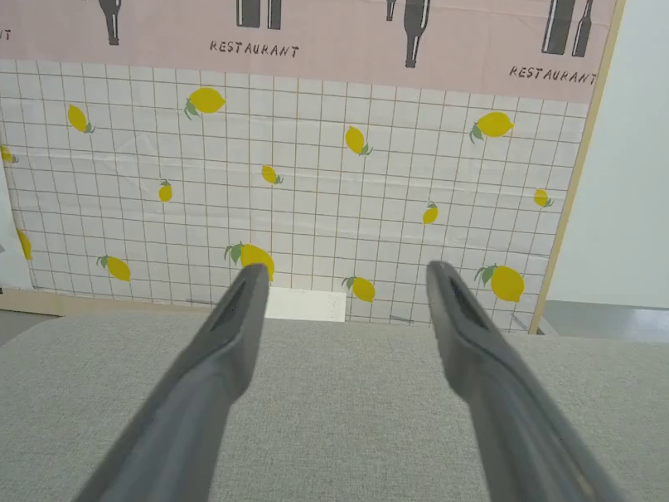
Query: Quick one: the point at x=618, y=215 nearer the lens than the point at x=496, y=95? Yes or no?
Result: no
Query: Camera-to-lemon-print partition at x=301, y=169 range? Use a full sentence.
Result: The z-distance from the camera to the lemon-print partition at x=301, y=169 is 85.8 cm.
Query: I'd like the distance from the camera to the point at x=245, y=185. Use a full sentence.
Result: The image puts the point at x=245, y=185 at a depth of 87.5 cm.
Query: Measure the point at x=245, y=185 to the point at x=458, y=453, straight line. Use a full sentence.
Result: distance from the point at x=245, y=185 to the point at x=458, y=453 is roughly 71.6 cm
Query: Could you estimate how far the point at x=288, y=72 is from the camera? Use a full sentence.
Result: Relative to the camera, the point at x=288, y=72 sits at a depth of 78.5 cm.
Query: Which of these two is further from the camera: the point at x=50, y=453, the point at x=46, y=193? Use a full sentence.
Result: Looking at the point at x=50, y=453 and the point at x=46, y=193, the one further back is the point at x=46, y=193.
Query: How far does the camera sit from the point at x=458, y=453? Use a full sentence.
Result: The distance between the lens and the point at x=458, y=453 is 28.2 cm.
Query: How far from the lemon-print partition at x=301, y=169 is the point at x=50, y=453? Use a full sentence.
Result: A straight line from the point at x=50, y=453 to the lemon-print partition at x=301, y=169 would be 67.9 cm long.
